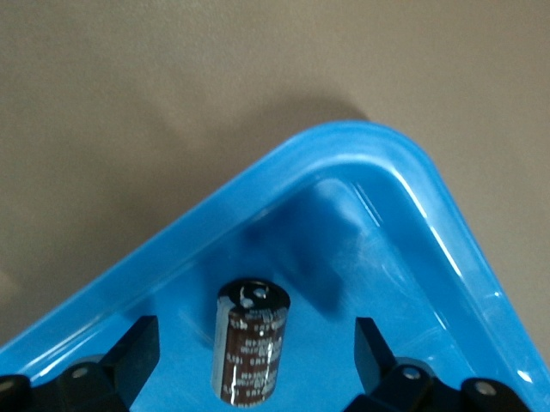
Say whether the capacitor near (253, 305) is less than 2.1 cm from the pincer tips.

No

